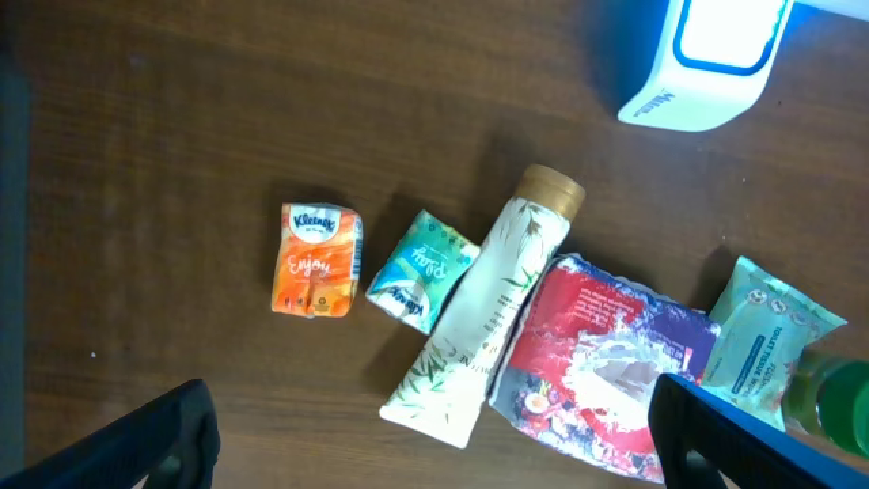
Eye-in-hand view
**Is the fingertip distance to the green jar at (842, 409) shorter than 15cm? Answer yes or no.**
No.

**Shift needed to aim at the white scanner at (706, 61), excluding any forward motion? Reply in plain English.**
Pointing the fingers straight at the white scanner at (706, 61) calls for a shift of 19.0cm right and 5.3cm up.

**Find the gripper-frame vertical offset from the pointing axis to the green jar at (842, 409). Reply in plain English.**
The up/down move of the end effector in its own frame that lines it up with the green jar at (842, 409) is 16.0cm down.

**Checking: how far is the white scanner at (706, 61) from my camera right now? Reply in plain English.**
The picture puts the white scanner at (706, 61) at a depth of 30.6cm.

